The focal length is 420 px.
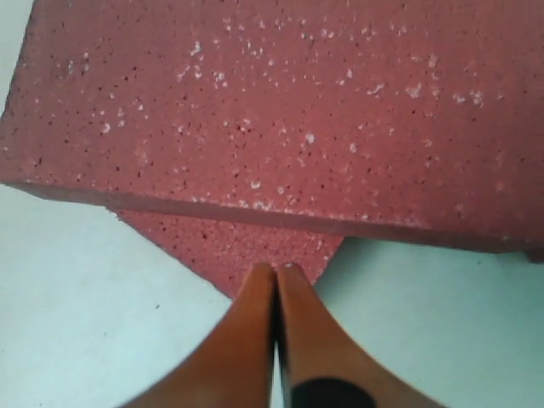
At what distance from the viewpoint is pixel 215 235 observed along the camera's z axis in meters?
0.228

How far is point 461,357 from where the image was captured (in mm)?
247

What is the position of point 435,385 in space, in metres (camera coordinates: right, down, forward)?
(0.096, 0.116, 0.245)

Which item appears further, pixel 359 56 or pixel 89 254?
pixel 89 254

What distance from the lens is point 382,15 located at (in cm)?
18.0

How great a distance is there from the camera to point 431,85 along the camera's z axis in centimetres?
17.0

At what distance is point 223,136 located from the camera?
7.10 inches

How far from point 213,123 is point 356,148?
62mm

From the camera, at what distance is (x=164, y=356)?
259 millimetres

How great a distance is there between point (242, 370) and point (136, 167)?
13.3 centimetres

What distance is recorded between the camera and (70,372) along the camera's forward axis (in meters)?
0.259

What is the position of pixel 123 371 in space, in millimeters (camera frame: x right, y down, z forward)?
(-90, 114, 258)

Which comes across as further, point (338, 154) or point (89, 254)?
point (89, 254)

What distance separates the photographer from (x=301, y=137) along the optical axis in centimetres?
17.5

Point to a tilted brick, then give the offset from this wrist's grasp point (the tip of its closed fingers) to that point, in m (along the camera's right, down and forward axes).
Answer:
(297, 102), offset (0.010, -0.067, 0.059)

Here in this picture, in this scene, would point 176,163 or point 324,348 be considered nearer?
point 324,348

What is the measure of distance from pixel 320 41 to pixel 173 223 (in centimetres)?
12.3

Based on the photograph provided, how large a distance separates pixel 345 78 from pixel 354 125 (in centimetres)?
2.1
